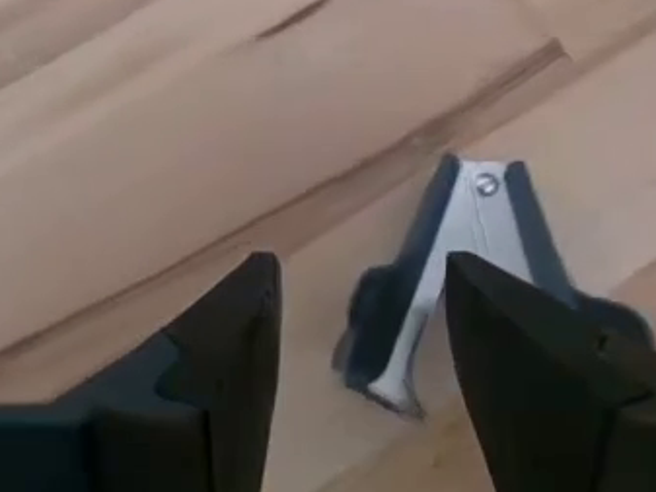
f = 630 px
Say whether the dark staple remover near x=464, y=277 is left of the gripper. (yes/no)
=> no
